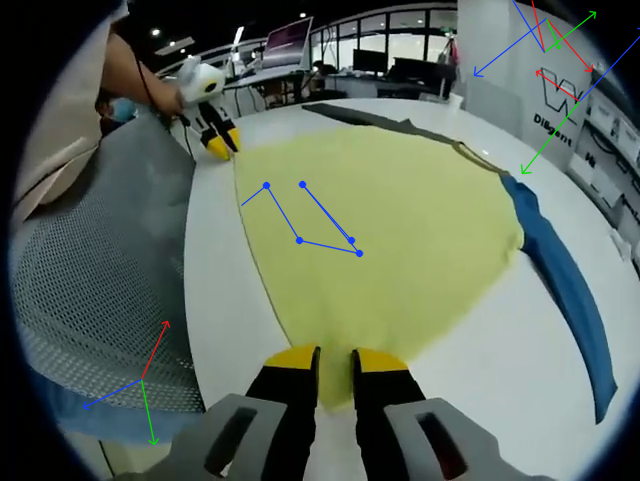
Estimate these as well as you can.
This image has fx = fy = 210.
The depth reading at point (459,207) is 214 mm.
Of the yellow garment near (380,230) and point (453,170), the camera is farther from point (453,170).
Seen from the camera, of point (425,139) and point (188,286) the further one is point (425,139).
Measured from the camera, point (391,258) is 169 mm away.
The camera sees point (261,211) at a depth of 213 mm.
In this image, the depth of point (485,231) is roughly 188 mm.
